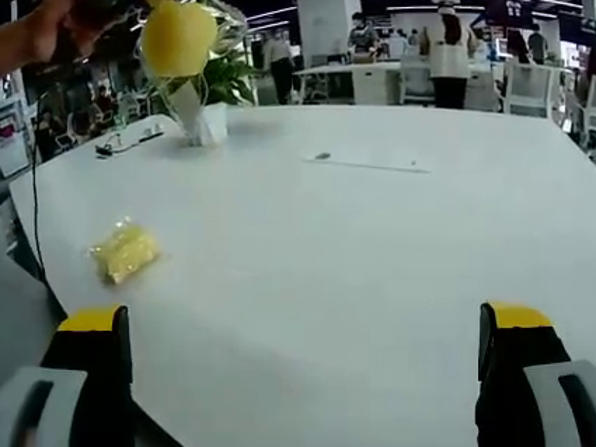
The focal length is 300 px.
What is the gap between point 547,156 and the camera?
0.512 metres

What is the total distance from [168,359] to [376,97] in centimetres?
330.8

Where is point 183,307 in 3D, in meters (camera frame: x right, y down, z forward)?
(-0.138, 0.105, 0.330)

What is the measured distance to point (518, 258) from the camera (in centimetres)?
30.0

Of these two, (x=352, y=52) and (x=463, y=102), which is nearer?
(x=463, y=102)

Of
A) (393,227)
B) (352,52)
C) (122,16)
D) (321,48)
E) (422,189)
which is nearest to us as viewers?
(122,16)

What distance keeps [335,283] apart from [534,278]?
24.7 centimetres

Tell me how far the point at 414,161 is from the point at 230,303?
46.9cm

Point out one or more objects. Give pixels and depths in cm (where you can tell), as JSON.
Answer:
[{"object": "pale yellow silicone block", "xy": [128, 251], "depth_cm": 37.6}, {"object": "round white table", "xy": [387, 269], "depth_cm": 34.1}, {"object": "dark cable", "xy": [107, 150]}, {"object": "white vase", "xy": [205, 114]}, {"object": "rounded yellow silicone block", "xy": [177, 38], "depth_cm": 20.2}]

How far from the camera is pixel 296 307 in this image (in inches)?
12.38

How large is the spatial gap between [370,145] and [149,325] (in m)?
0.620

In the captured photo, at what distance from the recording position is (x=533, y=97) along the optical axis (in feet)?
5.635

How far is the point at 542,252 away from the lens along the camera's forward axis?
0.962 feet

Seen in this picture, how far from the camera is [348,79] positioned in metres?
3.521

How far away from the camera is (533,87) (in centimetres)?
167.3

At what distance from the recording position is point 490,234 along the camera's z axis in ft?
1.155

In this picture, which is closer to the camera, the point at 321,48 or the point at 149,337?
the point at 149,337

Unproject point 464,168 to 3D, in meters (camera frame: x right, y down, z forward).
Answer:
(0.340, -0.102, 0.526)
